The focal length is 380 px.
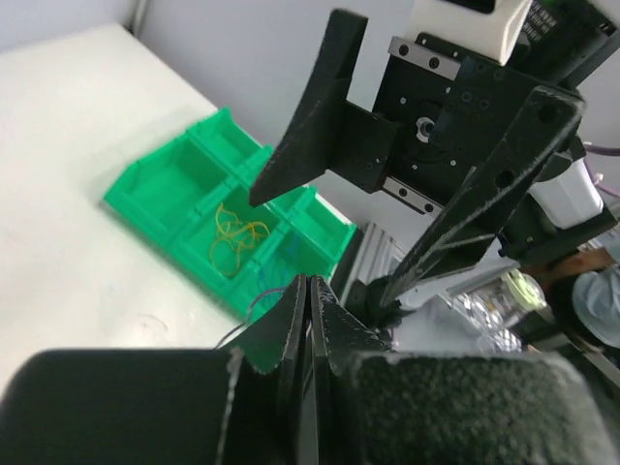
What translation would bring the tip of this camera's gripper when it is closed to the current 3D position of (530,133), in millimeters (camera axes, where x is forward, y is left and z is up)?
(25, -102, 66)

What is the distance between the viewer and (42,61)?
0.655m

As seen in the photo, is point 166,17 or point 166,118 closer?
point 166,118

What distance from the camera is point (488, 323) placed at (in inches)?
39.54

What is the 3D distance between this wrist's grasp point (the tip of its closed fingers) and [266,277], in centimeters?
56.1

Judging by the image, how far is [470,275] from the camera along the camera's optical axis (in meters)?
0.572

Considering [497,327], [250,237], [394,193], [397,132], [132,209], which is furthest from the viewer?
[497,327]

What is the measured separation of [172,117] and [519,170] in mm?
740

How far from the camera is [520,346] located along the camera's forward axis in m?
1.109

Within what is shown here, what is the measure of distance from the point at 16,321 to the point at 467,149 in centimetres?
52.6

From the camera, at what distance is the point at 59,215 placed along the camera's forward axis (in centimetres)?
54.5

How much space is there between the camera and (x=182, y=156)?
0.691 meters

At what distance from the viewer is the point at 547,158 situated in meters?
0.178

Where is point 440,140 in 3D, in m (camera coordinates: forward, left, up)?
(0.219, -0.074, 0.056)

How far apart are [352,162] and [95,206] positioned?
0.487 m

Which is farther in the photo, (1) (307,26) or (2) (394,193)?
(1) (307,26)

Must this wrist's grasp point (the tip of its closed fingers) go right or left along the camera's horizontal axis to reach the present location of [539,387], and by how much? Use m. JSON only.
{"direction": "right", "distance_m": 0.021}

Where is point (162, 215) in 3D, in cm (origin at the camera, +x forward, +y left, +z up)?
(64.3, 25.5, 3.9)

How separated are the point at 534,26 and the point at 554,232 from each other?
1.122 feet

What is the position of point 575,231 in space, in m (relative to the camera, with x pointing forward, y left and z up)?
(0.473, -0.331, 0.009)

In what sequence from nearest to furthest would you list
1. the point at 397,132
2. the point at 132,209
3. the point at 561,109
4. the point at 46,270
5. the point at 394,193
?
the point at 561,109 < the point at 397,132 < the point at 394,193 < the point at 46,270 < the point at 132,209

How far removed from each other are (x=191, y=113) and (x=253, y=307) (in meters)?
0.458

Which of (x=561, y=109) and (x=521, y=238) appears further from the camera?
(x=521, y=238)

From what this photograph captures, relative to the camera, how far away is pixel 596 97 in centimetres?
65.9

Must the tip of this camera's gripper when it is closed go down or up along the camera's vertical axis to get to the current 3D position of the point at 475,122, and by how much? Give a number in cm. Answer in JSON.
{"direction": "up", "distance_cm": 8.0}

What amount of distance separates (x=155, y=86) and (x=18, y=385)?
0.878m

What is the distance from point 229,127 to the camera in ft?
2.665
